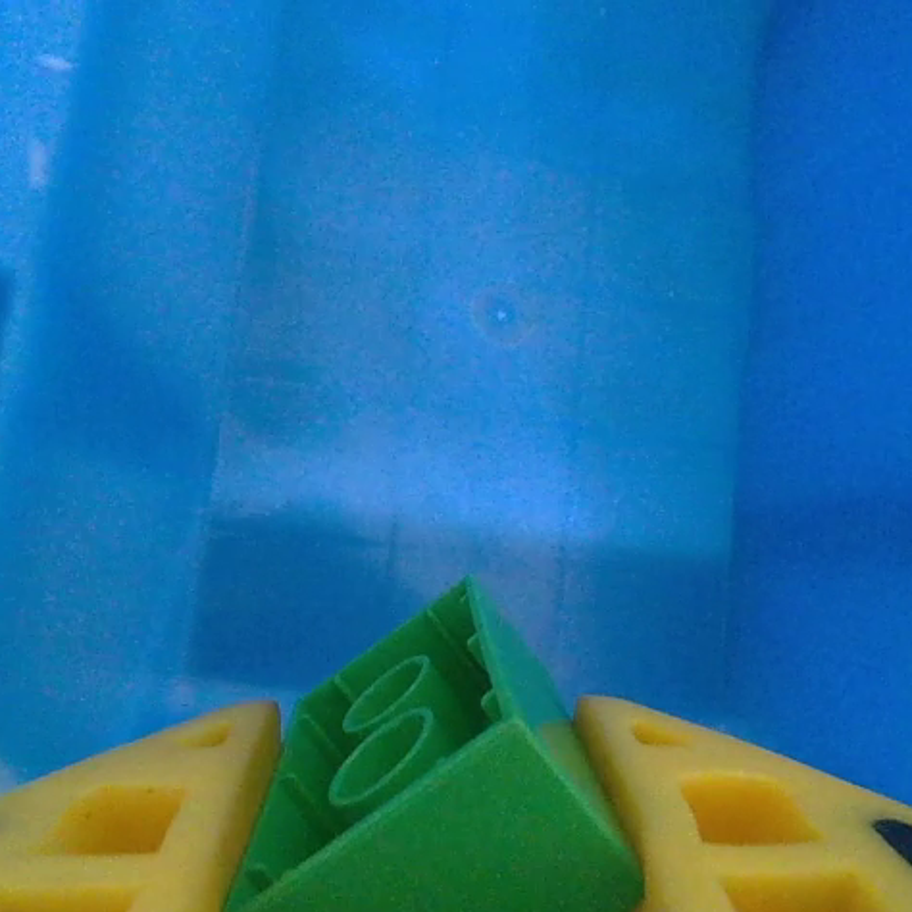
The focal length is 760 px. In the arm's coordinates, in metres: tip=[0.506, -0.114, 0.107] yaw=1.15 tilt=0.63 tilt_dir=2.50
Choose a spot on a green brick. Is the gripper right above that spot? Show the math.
Green brick: at (443, 809)
Going straight down, the gripper lands at: (424, 747)
Offset right in the picture ≈ -0.004 m
Offset up in the picture ≈ 0.002 m
Picture right, in the arm's axes = (cos(yaw), sin(yaw)) = (cos(1.15), sin(1.15)) = (0.408, 0.913)
Picture up, in the arm's axes = (-sin(yaw), cos(yaw)) = (-0.913, 0.408)
Move = offset right * picture right + offset up * picture up = -0.004 * (0.408, 0.913) + 0.002 * (-0.913, 0.408) = (-0.003, -0.003) m
Target = tip + move = (0.506, -0.114) + (-0.003, -0.003) = (0.503, -0.117) m
Length of the move = sqrt((-0.003)^2 + (-0.003)^2) = 0.004 m
Lined up (within 0.02 m)? 0.004 < 0.02, so yes
